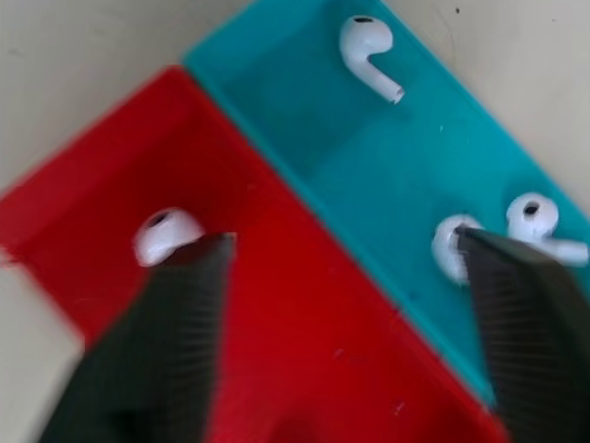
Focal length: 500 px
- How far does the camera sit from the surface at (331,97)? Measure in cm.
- 19.4cm
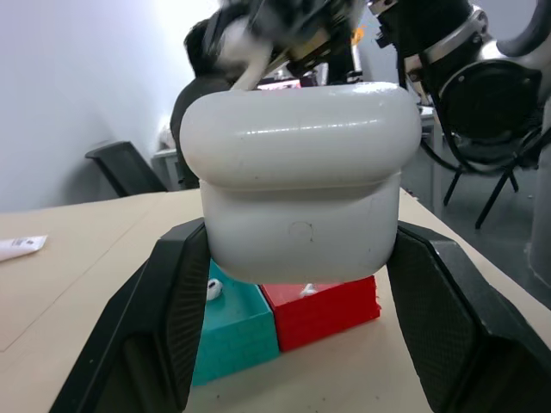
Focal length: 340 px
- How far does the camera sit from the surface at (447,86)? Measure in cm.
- 25.4cm
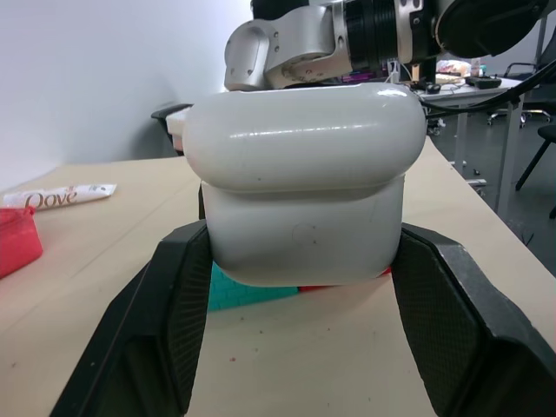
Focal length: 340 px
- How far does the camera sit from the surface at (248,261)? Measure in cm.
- 8.7cm
